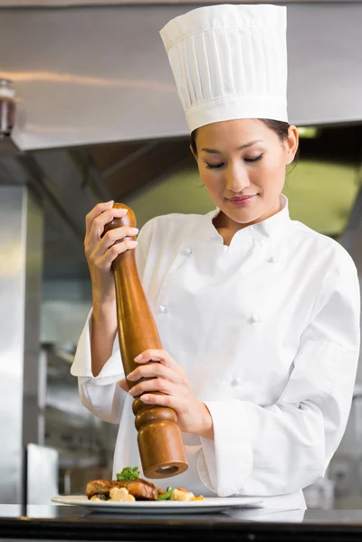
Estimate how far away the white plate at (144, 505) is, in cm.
158.7
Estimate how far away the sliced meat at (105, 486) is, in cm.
166.4
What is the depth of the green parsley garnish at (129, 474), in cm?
171.1
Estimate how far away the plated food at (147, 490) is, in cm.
166.4
